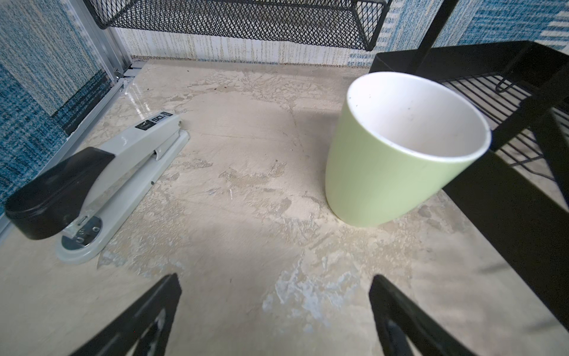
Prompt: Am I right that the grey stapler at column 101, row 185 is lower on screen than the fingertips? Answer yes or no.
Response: no

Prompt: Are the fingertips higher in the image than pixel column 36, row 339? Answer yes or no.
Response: yes

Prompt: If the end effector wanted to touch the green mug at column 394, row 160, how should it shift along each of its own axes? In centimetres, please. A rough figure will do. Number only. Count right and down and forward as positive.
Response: [+7, -4, +4]

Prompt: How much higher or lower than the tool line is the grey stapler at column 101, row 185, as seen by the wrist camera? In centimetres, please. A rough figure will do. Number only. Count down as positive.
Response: -1

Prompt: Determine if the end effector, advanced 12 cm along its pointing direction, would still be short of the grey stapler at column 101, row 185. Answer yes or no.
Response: no

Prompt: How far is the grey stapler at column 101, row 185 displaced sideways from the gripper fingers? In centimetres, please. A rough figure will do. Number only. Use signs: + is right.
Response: -14

